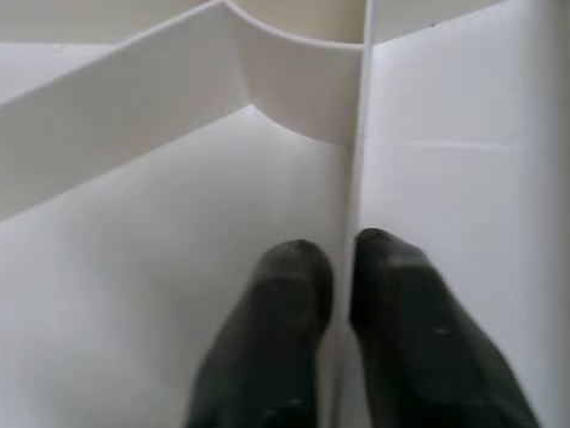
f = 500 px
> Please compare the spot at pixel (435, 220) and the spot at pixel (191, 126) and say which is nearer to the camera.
the spot at pixel (435, 220)
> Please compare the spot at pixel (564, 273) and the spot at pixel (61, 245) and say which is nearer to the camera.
the spot at pixel (564, 273)
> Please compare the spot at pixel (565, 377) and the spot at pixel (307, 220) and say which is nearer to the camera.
the spot at pixel (565, 377)
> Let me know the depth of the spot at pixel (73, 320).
13.4 centimetres
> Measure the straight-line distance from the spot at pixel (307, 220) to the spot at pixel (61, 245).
7.4 centimetres
